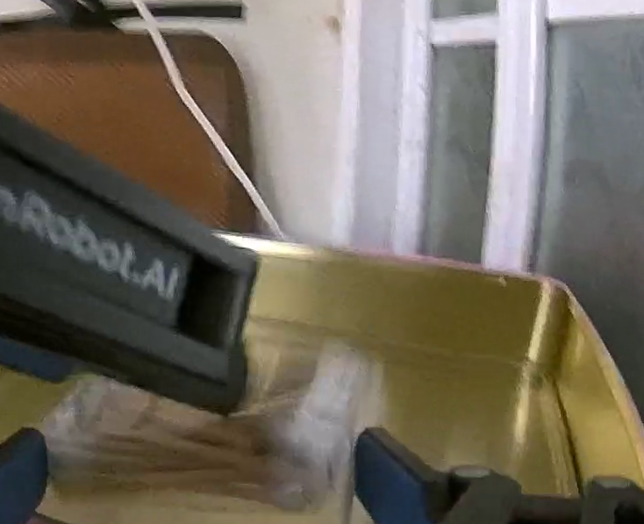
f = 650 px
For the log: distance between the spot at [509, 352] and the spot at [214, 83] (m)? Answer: Approximately 0.355 meters.
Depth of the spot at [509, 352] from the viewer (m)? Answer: Approximately 0.377 meters.
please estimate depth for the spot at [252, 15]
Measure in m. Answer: Approximately 0.597 meters.
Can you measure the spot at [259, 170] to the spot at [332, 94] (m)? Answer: Approximately 0.107 meters.
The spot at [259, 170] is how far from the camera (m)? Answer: Approximately 0.627 meters.
